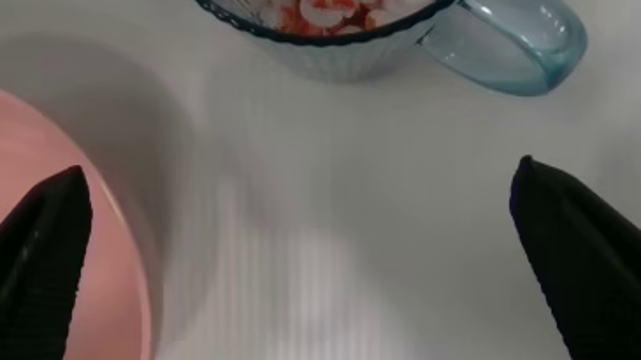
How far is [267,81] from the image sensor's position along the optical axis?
23.1 centimetres

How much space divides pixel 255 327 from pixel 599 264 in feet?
0.54

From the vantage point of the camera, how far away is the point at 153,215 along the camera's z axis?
0.769ft

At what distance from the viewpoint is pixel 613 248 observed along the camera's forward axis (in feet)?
0.31

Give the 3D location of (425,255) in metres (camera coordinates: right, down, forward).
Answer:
(0.041, 0.030, 0.231)

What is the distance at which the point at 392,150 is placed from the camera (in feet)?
0.76

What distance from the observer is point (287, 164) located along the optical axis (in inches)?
9.12

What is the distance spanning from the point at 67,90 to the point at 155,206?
6.3 cm

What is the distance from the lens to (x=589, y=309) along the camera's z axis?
0.319ft

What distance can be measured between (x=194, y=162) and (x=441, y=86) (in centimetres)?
10.3

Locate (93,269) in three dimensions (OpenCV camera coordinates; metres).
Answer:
(-0.096, 0.038, 0.229)

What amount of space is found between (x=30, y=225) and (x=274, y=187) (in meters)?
0.14

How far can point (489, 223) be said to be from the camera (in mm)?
230

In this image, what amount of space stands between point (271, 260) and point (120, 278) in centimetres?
6.3

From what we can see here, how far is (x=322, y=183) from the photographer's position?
231 mm

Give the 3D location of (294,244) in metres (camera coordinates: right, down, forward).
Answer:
(-0.011, 0.027, 0.233)

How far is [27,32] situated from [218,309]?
145 millimetres

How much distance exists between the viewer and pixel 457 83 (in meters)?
0.23
